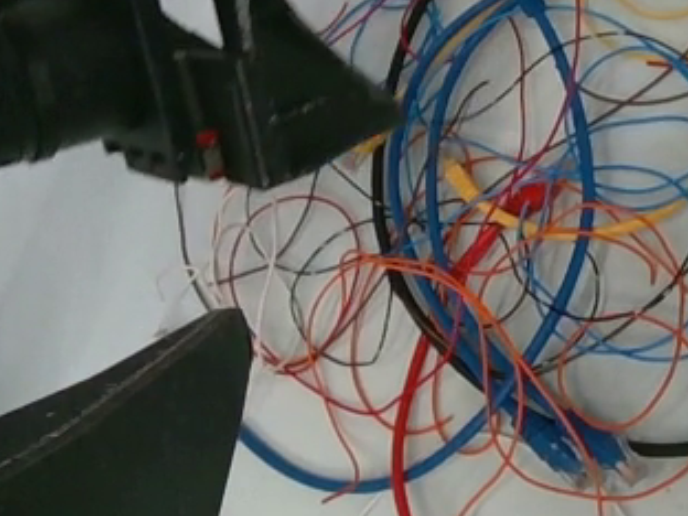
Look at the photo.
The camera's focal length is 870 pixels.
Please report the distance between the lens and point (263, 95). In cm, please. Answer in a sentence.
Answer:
Point (263, 95) has a depth from the camera of 31.1 cm.
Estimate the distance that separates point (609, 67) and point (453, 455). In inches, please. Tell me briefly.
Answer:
Straight-line distance, point (609, 67) to point (453, 455): 7.9 in.
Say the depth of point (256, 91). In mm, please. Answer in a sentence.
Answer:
The distance between the lens and point (256, 91) is 310 mm.
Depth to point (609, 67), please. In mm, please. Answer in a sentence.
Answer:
The estimated depth of point (609, 67) from the camera is 404 mm.
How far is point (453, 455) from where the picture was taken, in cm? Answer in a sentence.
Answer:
The distance from the camera to point (453, 455) is 40.3 cm.
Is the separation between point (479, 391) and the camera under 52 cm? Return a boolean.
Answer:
true
